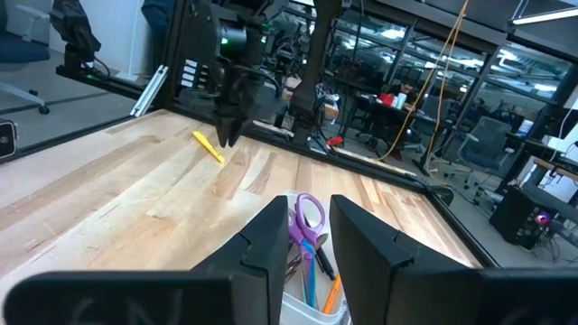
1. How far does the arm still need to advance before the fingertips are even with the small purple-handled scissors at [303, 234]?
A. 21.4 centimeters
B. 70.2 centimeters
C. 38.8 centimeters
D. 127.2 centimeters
A. 21.4 centimeters
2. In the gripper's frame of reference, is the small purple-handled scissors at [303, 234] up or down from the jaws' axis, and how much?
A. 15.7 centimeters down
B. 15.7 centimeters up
A. 15.7 centimeters down
